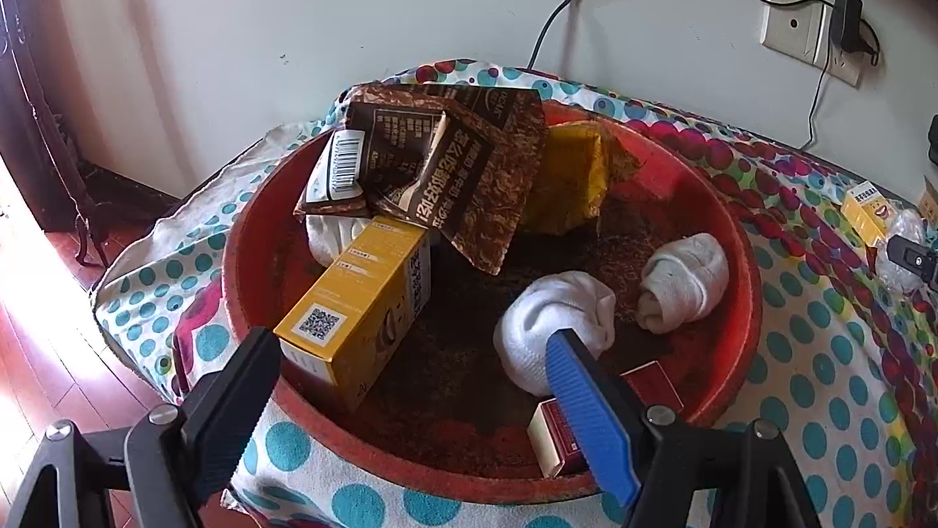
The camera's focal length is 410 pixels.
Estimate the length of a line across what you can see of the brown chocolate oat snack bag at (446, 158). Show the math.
Physical size ≈ 9.9 cm
Edges: (345, 121), (529, 188)
Apparent size = √((529 - 345)² + (188 - 121)²) = 196 px
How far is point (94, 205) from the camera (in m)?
1.005
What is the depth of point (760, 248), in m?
0.231
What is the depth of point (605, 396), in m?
0.077
